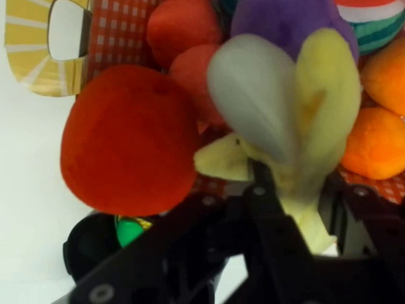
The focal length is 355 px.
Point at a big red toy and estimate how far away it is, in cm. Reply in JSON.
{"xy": [127, 143], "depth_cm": 16.2}
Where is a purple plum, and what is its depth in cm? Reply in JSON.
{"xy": [292, 4], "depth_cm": 17.7}
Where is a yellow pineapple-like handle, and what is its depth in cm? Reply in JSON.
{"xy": [26, 28], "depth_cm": 19.3}
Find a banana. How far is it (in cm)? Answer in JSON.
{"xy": [256, 92], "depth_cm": 14.3}
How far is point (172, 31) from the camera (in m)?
0.235
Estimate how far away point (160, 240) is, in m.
0.100
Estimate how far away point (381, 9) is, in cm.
23.1
